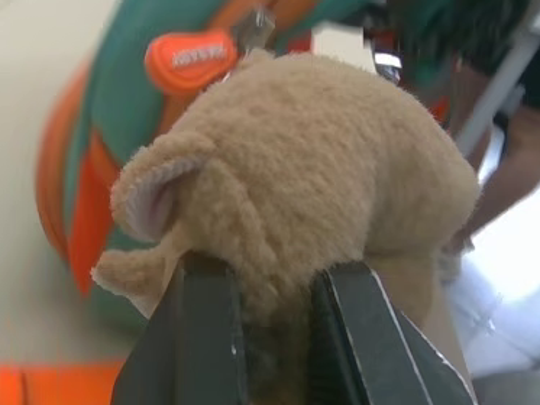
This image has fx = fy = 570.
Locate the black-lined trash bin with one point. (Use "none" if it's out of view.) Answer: none
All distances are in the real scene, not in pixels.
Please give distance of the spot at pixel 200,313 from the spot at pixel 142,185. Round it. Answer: around 3 centimeters
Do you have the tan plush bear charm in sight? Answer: yes
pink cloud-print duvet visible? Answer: no
